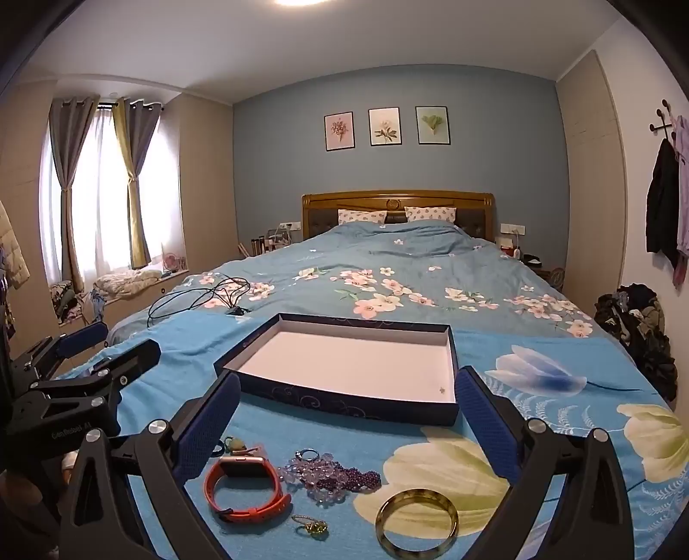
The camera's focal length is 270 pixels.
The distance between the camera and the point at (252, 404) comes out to 28.1 centimetres.
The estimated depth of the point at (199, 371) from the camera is 33.6 centimetres.
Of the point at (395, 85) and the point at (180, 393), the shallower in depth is the point at (180, 393).
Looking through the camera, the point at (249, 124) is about 243.0 centimetres away.
